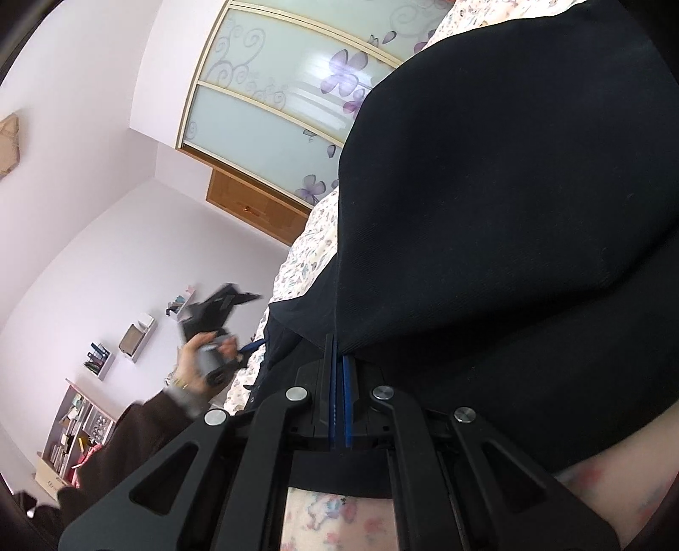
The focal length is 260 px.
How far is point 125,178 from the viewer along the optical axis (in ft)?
7.832

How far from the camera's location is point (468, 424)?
0.204ft

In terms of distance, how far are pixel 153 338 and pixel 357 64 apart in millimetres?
2971

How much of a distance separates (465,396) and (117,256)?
3.275 m

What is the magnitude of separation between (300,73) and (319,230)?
5.403 feet

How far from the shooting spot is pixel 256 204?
10.965 feet

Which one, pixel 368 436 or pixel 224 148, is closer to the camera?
pixel 368 436

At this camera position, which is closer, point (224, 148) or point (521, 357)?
point (521, 357)

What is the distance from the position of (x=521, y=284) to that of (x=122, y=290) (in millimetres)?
3015

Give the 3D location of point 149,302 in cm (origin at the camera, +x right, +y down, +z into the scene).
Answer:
(-195.7, 28.1, 215.3)

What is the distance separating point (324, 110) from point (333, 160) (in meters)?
0.480

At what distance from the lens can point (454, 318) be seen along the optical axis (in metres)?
0.102

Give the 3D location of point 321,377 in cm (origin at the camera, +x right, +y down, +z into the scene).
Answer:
(-0.8, 3.9, 9.4)

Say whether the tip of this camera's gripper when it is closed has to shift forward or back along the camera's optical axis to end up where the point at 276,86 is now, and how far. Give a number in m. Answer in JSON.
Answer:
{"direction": "forward", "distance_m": 1.625}

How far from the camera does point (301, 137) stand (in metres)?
2.081

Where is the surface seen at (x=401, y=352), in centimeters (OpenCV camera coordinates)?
(3.3, 4.2, 13.6)

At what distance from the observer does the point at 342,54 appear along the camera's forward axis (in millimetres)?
1499

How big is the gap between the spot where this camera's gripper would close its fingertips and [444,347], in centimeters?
5.2

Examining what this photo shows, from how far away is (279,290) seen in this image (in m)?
0.980

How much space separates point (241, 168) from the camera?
239.4 cm

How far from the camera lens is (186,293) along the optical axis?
2466 mm

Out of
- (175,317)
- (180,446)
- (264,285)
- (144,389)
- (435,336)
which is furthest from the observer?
(264,285)

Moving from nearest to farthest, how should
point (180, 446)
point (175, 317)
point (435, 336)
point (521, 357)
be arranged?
point (180, 446) < point (521, 357) < point (435, 336) < point (175, 317)

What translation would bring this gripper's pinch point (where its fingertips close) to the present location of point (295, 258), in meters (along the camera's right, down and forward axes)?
(-0.185, -0.103, 0.925)

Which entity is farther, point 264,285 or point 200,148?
point 264,285

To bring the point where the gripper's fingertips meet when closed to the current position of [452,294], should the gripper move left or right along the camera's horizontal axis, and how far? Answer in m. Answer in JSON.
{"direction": "right", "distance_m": 0.045}

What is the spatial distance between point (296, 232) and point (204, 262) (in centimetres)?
131.5
